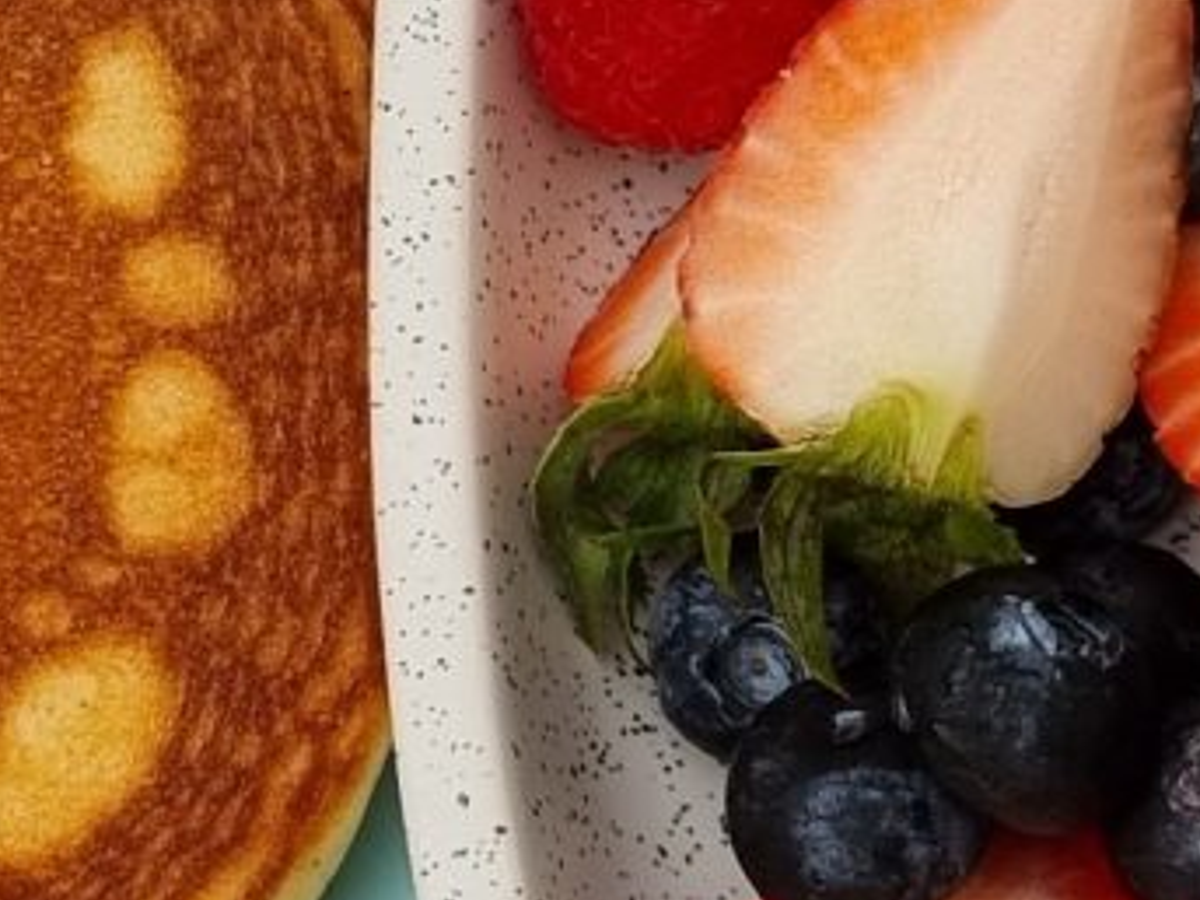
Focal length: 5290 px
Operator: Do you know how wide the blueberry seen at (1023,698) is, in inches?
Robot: ~0.6 inches
